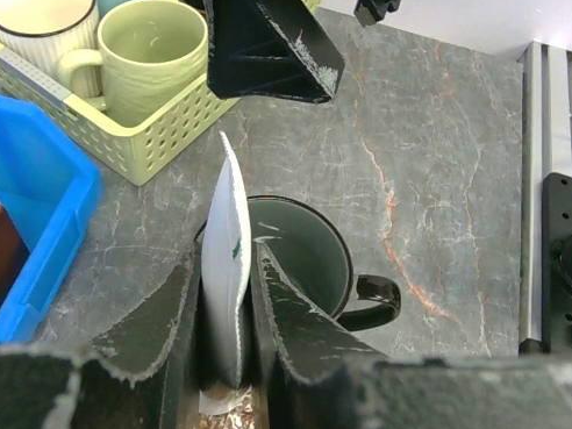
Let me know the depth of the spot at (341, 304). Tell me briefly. About 272 mm from the camera.
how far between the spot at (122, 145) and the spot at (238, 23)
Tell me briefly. It's about 201 mm.
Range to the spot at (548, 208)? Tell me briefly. Roughly 471 mm from the viewpoint.
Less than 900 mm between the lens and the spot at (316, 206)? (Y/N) Y
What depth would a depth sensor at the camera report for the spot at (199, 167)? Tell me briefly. Roughly 445 mm from the viewpoint.
